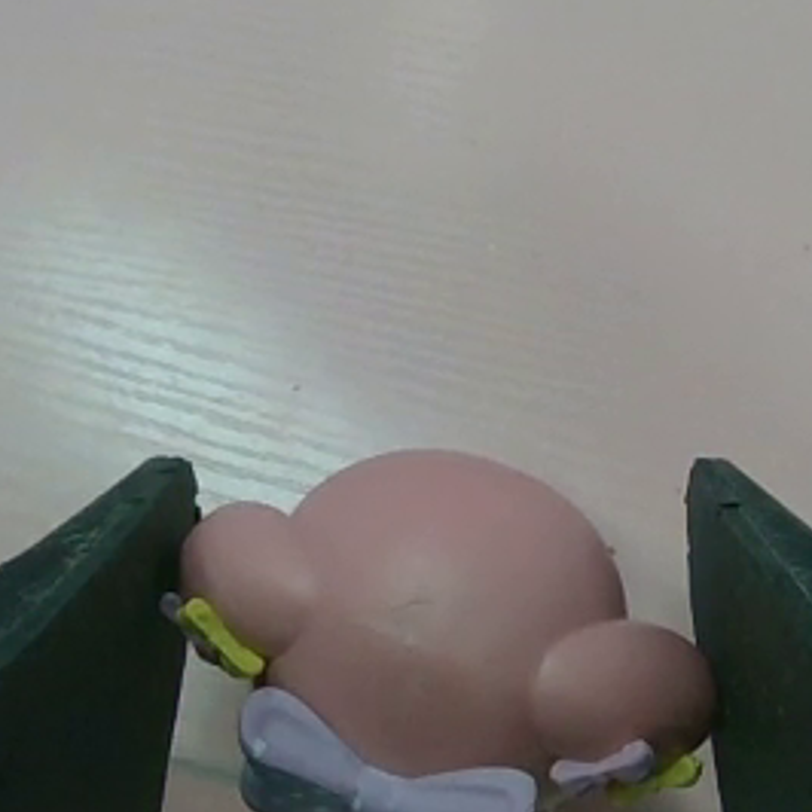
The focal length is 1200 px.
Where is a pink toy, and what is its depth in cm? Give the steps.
Position in the image: (425, 615)
Edges: (242, 744), (623, 587)
Size in pixels = sqrt((623 - 242)^2 + (744 - 587)^2) = 412 px
True size ≈ 4.3 cm
Depth = focal length * true size / size in pixels = 1200 * 4.3 / 412 = 12.5 cm
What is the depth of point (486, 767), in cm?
11.7
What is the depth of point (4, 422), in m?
0.185
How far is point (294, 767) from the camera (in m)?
0.118
